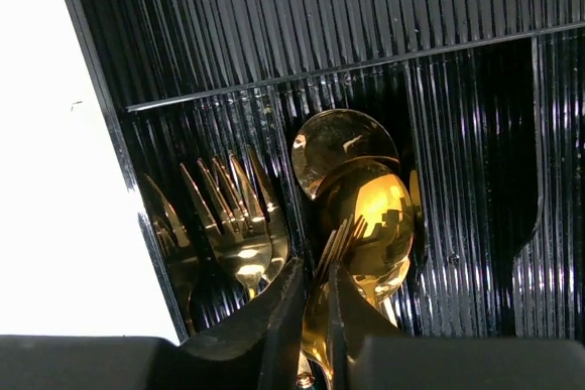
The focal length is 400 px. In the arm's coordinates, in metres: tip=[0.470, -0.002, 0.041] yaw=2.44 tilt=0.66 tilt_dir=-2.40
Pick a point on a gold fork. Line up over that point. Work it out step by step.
Gold fork: pixel (343, 240)
Going straight down, the gripper lands at: (316, 269)
Gap right in the image: about 0.010 m
Gap up in the image: about 0.011 m
Image right, in the arm's axes = (cos(yaw), sin(yaw)) = (cos(2.44), sin(2.44)) = (-0.764, 0.645)
Image up, in the arm's axes = (-sin(yaw), cos(yaw)) = (-0.645, -0.764)
Move = gap right * image right + gap up * image up = 0.010 * (-0.764, 0.645) + 0.011 * (-0.645, -0.764) = (-0.015, -0.002) m
Target = tip + move = (0.470, -0.002) + (-0.015, -0.002) = (0.455, -0.004) m
Length of the move = sqrt((-0.015)^2 + (-0.002)^2) = 0.015 m
Lined up already (within 0.02 m)? 0.015 < 0.02, so yes
